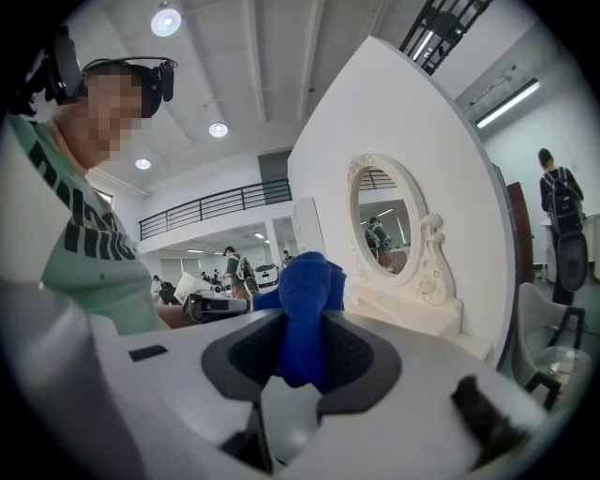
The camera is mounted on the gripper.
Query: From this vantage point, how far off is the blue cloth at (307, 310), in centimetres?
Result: That's 9.3 cm.
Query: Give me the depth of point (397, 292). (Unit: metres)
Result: Approximately 0.587 m.
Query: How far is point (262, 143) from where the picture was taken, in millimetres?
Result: 4208 mm or so.
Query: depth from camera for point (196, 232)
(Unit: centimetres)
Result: It's roughly 386.5 cm from the lens.
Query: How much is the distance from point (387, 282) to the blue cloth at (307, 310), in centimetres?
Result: I get 74.2 cm.
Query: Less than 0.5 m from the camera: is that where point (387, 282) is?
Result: nope
